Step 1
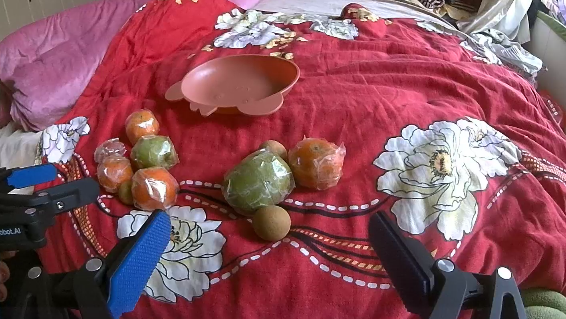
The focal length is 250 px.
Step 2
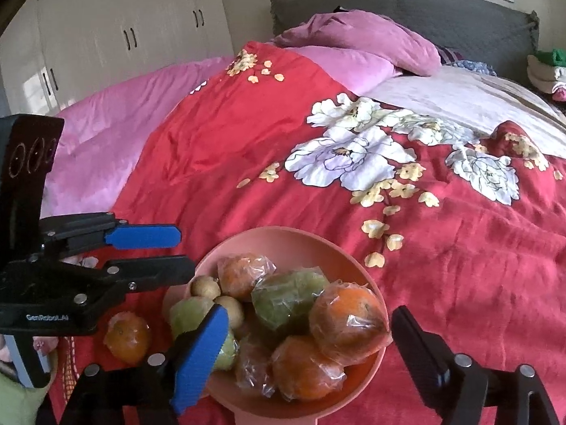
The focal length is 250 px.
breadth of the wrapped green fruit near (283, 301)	0.05 m
